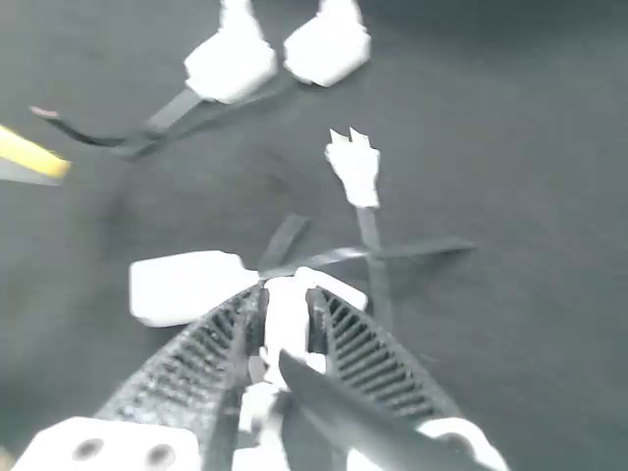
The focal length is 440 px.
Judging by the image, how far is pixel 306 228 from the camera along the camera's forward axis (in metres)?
0.249

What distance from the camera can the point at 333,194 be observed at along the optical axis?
25.9 cm

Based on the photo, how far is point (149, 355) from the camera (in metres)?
0.219

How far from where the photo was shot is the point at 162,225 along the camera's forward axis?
255 mm

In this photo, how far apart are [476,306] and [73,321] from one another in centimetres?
20.5

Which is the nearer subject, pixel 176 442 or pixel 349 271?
pixel 176 442

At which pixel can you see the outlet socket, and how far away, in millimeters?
(182, 287), 218 millimeters

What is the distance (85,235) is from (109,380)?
0.278 feet

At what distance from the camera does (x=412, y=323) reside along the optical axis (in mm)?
221

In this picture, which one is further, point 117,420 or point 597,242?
point 597,242

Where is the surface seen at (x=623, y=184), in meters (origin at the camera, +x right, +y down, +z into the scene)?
(0.179, -0.025, 0.254)

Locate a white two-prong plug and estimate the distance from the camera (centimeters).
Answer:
(284,330), 11.8 centimeters

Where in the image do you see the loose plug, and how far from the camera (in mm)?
(355, 168), 262 mm

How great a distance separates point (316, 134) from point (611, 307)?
185 millimetres

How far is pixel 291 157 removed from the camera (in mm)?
273

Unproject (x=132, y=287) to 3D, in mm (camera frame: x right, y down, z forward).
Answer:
(-93, 31, 237)

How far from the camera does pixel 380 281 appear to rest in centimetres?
23.2

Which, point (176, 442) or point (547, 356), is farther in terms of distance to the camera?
point (547, 356)

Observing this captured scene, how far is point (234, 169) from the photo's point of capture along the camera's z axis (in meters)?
0.271

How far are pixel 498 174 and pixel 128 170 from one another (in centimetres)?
22.2
